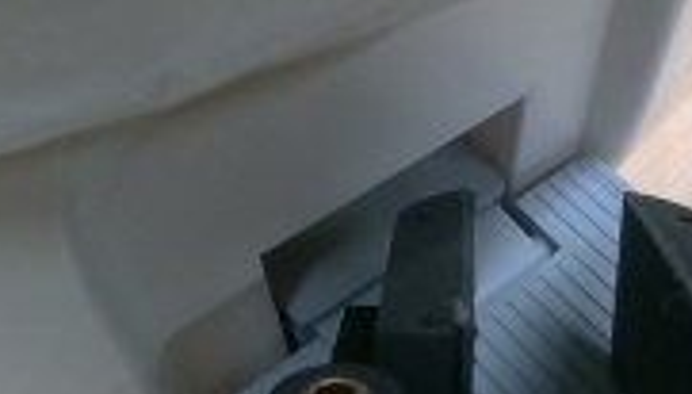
From this vantage point, how far off is the grey ribbed pedal near x=533, y=384? (Unit: centimetres) Answer: 9.3
What distance is pixel x=487, y=239 from the camera at? (Unit: centimetres) Answer: 10.4
If you measured straight from pixel x=456, y=13 to the grey ribbed pedal near x=533, y=384 with a ruler, what would you get? (Unit: centimetres) Answer: 4.5
How far is pixel x=644, y=235 to pixel x=342, y=59? (Unit: centimetres) Answer: 3.9
Need depth of pixel x=456, y=13 from the camera. (Unit: centimetres) Answer: 7.3
As seen in the photo, which lies farther from the camera: pixel x=659, y=109 or pixel x=628, y=74? Answer: pixel x=659, y=109
